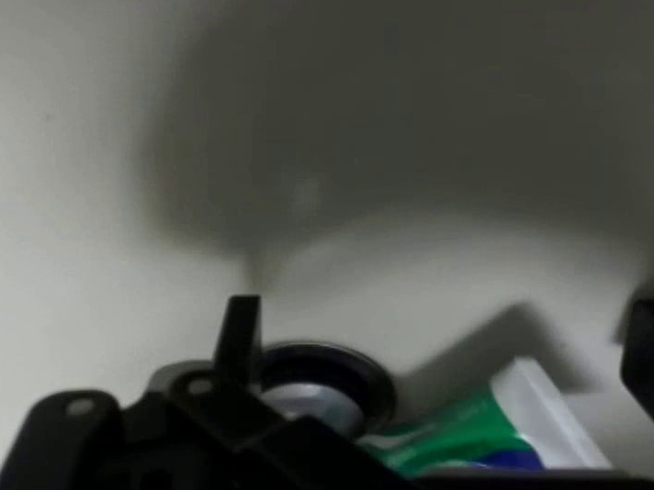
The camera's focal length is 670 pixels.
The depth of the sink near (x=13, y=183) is 6 inches.
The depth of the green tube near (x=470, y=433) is 7 inches.
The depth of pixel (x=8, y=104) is 5 inches.
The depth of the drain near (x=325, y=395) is 7 inches.
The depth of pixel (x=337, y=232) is 6 inches.
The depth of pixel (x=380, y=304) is 6 inches.
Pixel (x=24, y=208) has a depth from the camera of 6 inches.
